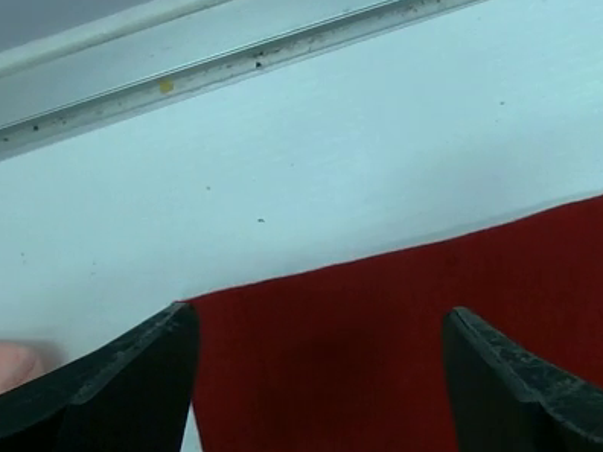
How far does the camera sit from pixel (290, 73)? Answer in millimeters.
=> Approximately 212 millimeters
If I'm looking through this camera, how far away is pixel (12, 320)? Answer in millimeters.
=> Approximately 218 millimeters
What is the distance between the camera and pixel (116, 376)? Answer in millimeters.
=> Approximately 99 millimeters
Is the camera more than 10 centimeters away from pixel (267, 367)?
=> Yes
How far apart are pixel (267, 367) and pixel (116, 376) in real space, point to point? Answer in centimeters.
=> Approximately 10.3 centimeters
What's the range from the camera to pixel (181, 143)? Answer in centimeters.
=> Approximately 21.5 centimeters
